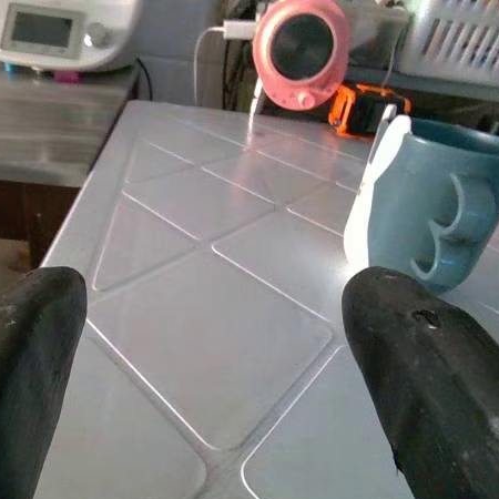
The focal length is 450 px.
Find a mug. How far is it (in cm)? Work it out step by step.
Pixel: (434, 200)
Edge pixels: (361, 180), (497, 225)
Span in pixels = √((497 - 361)² + (225 - 180)²) = 143 px
Physical span ≈ 7.4 cm
Distance from the camera = focal length · physical span / span in pixels = 450 · 7.4 / 143 = 23.3 cm
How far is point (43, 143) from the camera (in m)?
0.435
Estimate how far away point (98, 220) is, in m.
0.309
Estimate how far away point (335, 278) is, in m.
0.276
